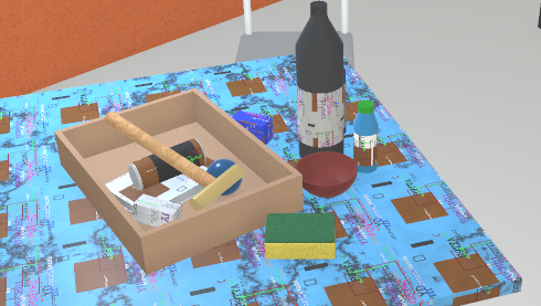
depth of the bowl at 327,173 - 5 ft
the bottle at 319,84 depth (from camera) - 5 ft
larger camera distance pixel 439,191 or pixel 60,304 - Pixel 439,191
the hammer at 179,162 depth (from camera) - 5 ft
pixel 316,219 observed depth - 4 ft
pixel 139,287 camera range - 4 ft
